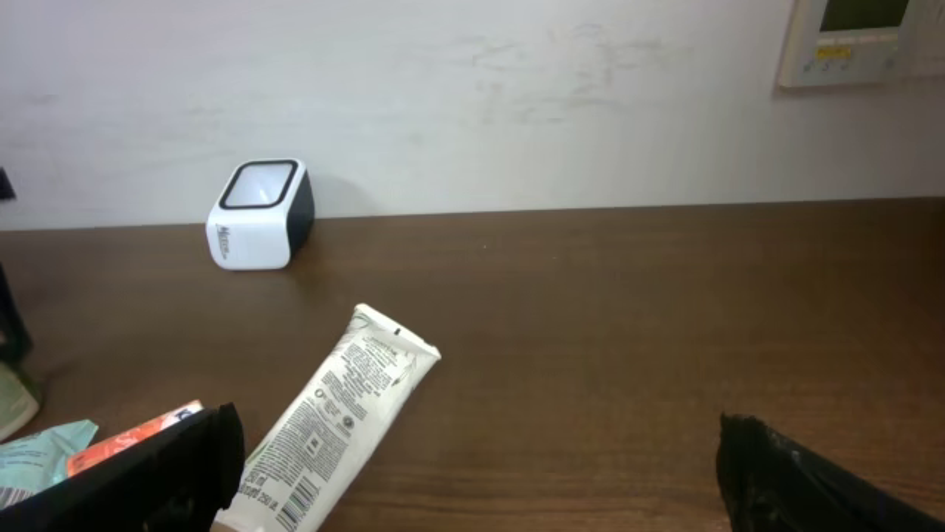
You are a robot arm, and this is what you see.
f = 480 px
Query: Would the barcode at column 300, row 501 get closer to the centre if the camera's view shifted right? Answer in JSON.
Result: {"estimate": "no"}
Query: Which side of the tube do I put my fingers on to slide it farther from the gripper, right or left, in the camera view? Answer in JSON.
Result: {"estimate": "right"}
Query: To centre the barcode in a zoomed-in view, which direction should the image itself be dragged, left or right? Answer in JSON.
Result: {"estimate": "right"}
Query: To keep the tube in the shot while discarding one half, left or right, which half goes? Answer in JSON.
Result: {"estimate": "right"}
